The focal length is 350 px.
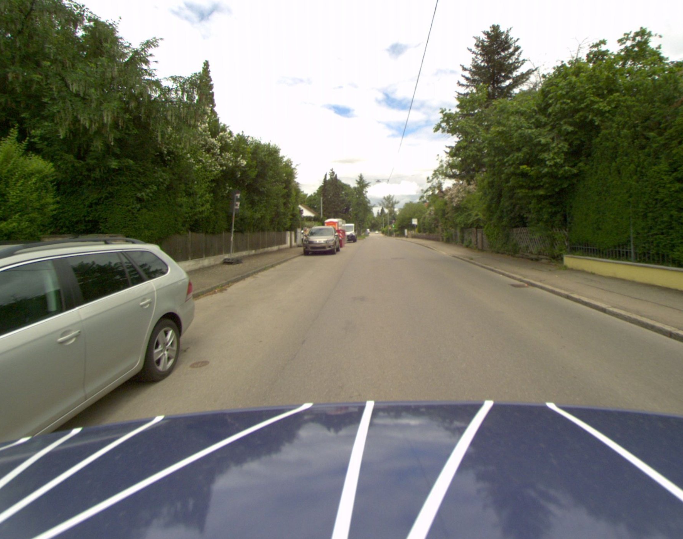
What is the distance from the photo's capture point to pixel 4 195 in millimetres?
5845

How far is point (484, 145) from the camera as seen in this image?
12.1 m

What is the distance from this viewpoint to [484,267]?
41.1ft

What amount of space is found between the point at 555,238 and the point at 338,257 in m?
10.8

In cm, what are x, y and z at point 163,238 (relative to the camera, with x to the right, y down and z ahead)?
(-485, -91, 1008)

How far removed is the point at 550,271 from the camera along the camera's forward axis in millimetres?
10498

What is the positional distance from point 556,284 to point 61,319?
9.47 m

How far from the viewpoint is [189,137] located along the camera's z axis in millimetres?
8674

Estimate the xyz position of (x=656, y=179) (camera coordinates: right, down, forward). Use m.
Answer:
(6.58, -1.86, 6.62)

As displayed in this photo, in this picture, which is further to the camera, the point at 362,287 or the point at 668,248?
the point at 362,287

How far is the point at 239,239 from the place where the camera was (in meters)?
16.2

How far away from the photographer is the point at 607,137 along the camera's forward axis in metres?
8.06

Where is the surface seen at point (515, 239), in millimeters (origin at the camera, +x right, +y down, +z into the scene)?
(7281, -1234, 14028)

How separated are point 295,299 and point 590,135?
9.14 meters

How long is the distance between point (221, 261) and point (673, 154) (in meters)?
13.9

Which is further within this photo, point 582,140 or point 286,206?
point 286,206

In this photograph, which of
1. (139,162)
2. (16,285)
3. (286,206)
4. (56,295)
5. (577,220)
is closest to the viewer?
(16,285)

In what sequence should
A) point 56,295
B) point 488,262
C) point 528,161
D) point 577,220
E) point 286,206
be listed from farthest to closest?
point 286,206 → point 488,262 → point 528,161 → point 577,220 → point 56,295

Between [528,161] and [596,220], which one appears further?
[528,161]

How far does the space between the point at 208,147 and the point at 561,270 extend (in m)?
12.6

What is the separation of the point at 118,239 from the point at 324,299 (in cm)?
502

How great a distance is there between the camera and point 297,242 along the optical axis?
27713 millimetres

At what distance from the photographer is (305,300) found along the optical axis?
325 inches
